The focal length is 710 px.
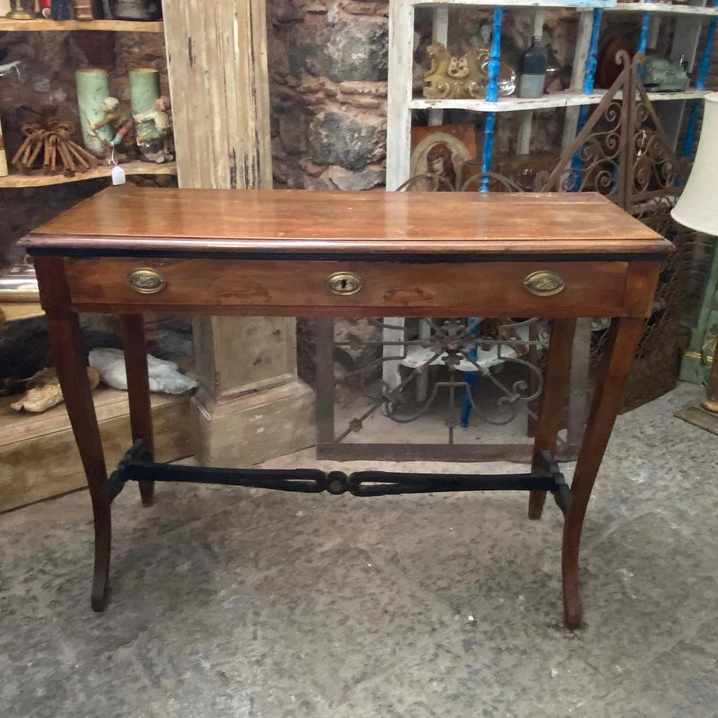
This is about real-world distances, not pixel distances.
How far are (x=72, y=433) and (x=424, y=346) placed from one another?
1.15m

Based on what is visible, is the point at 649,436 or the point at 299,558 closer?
the point at 299,558

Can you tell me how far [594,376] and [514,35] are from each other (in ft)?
4.31

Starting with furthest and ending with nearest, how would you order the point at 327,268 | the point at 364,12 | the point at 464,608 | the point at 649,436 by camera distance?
the point at 649,436
the point at 364,12
the point at 464,608
the point at 327,268

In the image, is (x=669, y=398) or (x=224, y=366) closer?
(x=224, y=366)

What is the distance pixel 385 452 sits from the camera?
244 cm

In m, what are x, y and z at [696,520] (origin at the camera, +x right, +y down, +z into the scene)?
(1.04, 0.50, 2.18)

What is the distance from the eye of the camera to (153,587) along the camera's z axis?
190 centimetres

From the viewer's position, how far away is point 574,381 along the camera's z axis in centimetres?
244

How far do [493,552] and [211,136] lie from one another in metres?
1.45

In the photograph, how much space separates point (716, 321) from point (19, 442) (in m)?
2.62

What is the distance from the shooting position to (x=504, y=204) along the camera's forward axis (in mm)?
1706

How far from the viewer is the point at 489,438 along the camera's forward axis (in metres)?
2.61

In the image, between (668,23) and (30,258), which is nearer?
(30,258)

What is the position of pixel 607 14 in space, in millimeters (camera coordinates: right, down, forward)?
(940, -1301, 2672)

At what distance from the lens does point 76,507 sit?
2.21 m

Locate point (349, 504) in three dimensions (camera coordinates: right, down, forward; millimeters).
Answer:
(-31, 464, 2254)

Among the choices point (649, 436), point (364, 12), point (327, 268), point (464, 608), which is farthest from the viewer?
point (649, 436)

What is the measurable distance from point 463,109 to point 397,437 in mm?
1172

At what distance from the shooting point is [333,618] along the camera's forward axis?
1800 millimetres

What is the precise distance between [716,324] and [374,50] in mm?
1762

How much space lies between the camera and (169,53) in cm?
192

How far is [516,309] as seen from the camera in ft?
4.77
